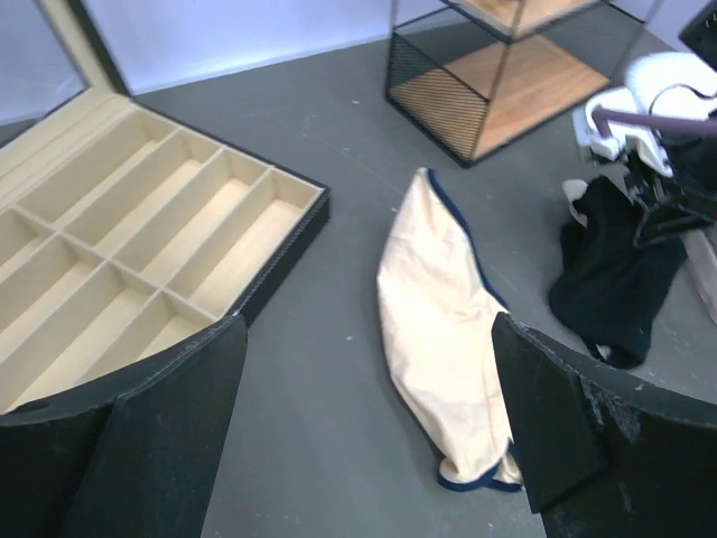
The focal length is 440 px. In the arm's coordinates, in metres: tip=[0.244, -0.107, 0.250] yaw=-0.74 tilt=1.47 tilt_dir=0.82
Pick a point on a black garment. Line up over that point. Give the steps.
Black garment: at (608, 296)
Spot straight below the gripper: (351, 462)
Offset right in the picture ~ 0.242 m
Offset up in the picture ~ 0.147 m
Picture right, in the arm's axes = (cos(yaw), sin(yaw)) = (cos(-0.74), sin(-0.74)) = (0.738, -0.674)
Picture up, in the arm's axes = (-sin(yaw), cos(yaw)) = (0.674, 0.738)
Move = offset right * picture right + offset up * picture up = 0.242 * (0.738, -0.674) + 0.147 * (0.674, 0.738) = (0.278, -0.055) m
New position = tip + move = (0.244, -0.107) + (0.278, -0.055) = (0.522, -0.162) m
Length of the move = sqrt(0.278**2 + (-0.055)**2) = 0.283 m
Lined up to begin with (within 0.02 m)? 0.283 >= 0.02, so no
